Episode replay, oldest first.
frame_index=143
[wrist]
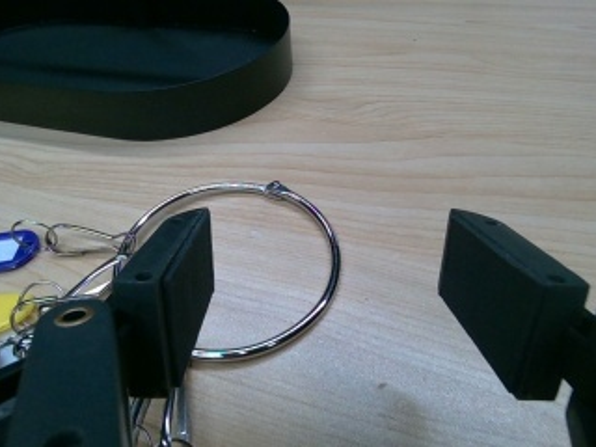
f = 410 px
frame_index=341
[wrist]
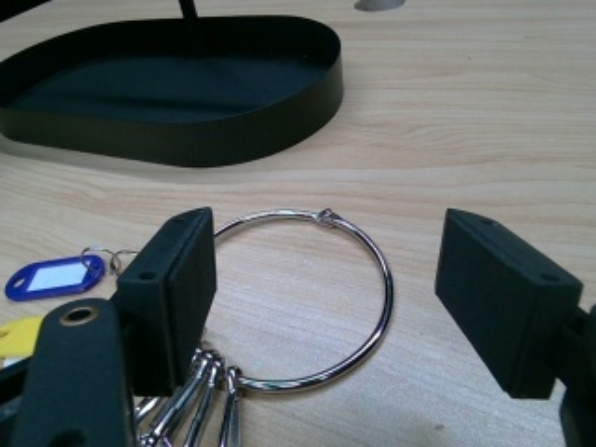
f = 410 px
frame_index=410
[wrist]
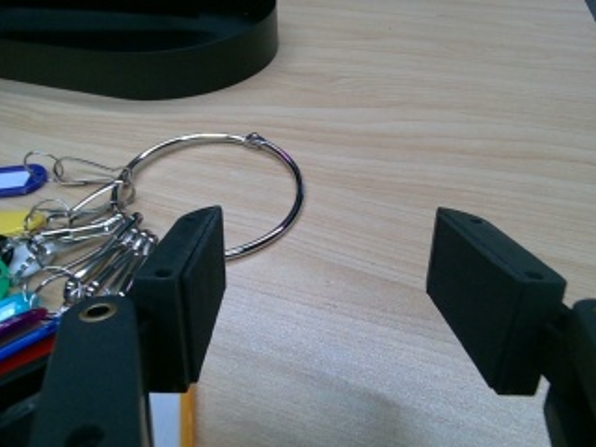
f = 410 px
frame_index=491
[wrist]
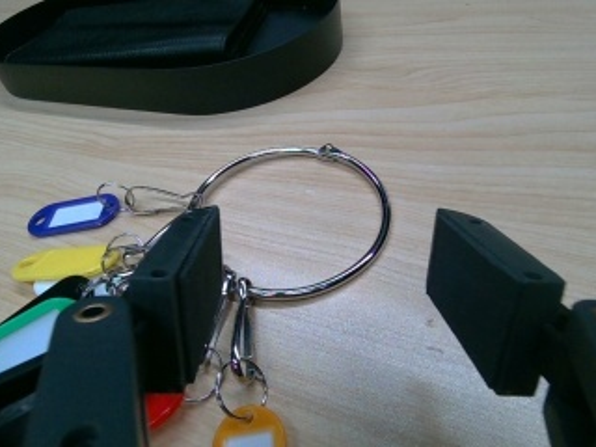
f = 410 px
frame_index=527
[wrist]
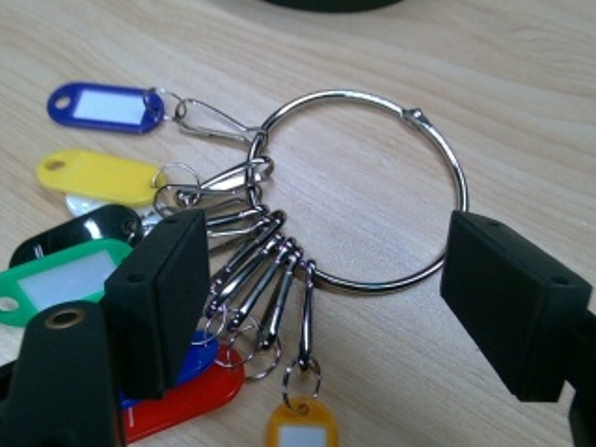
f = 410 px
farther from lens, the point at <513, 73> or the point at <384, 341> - The point at <513, 73>
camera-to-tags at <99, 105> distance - 16cm
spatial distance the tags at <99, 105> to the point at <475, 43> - 17cm
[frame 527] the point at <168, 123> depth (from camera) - 16cm
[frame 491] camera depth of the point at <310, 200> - 18cm
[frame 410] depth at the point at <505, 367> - 7cm
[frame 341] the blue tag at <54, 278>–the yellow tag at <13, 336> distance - 3cm
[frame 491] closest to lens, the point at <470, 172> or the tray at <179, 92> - The point at <470, 172>
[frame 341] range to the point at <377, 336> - 14cm
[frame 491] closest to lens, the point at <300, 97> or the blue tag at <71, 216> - The blue tag at <71, 216>
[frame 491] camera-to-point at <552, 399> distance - 7cm
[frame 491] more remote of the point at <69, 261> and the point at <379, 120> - The point at <379, 120>
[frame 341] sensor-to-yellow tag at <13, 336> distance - 16cm
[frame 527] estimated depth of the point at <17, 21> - 18cm
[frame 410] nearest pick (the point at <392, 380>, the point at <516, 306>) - The point at <516, 306>
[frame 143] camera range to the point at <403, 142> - 21cm
